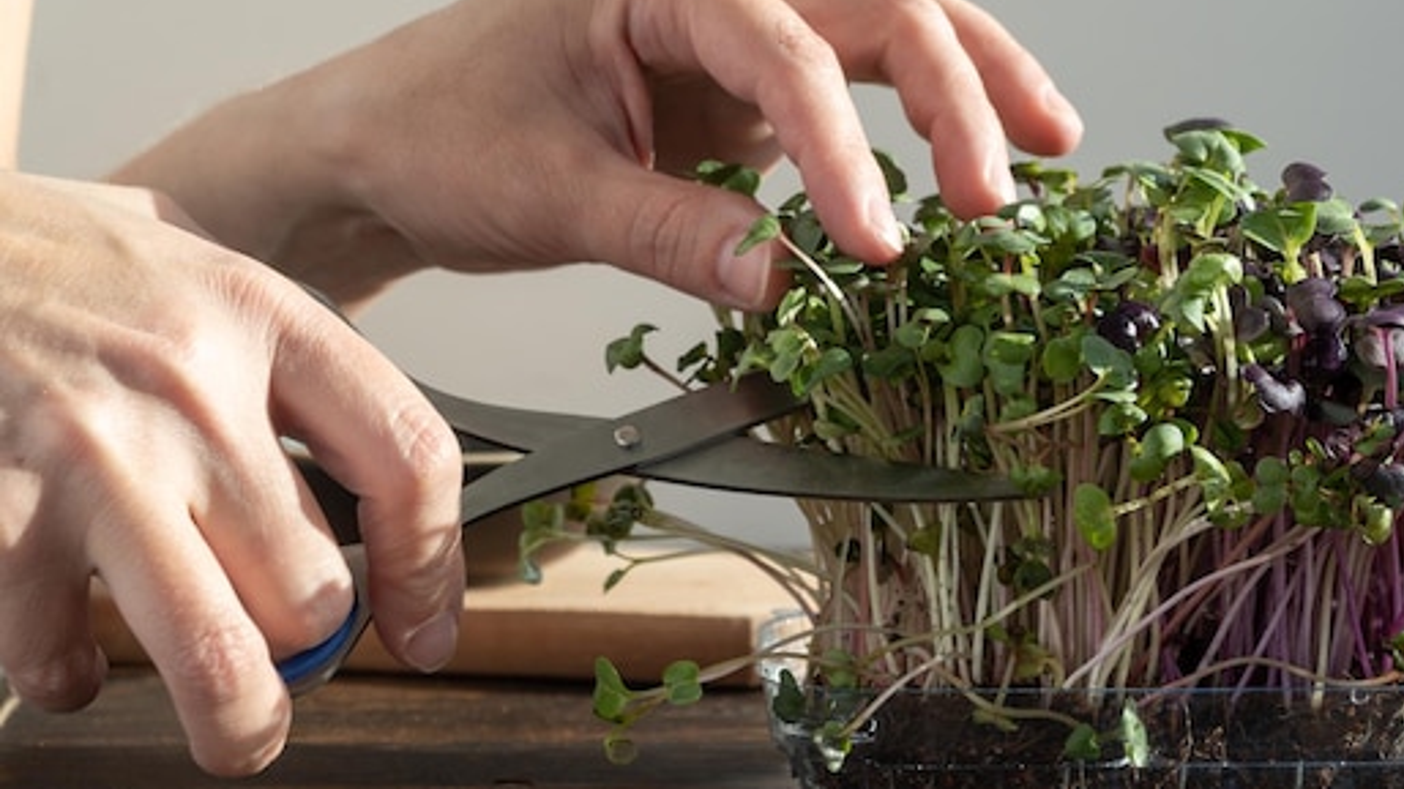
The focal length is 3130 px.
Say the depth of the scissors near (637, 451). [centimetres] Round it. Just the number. 63
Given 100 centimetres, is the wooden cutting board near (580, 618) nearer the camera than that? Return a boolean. true
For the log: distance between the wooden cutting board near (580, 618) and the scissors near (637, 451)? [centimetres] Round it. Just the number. 18
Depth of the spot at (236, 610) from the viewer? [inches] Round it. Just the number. 23
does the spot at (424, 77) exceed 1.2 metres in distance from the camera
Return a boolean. false
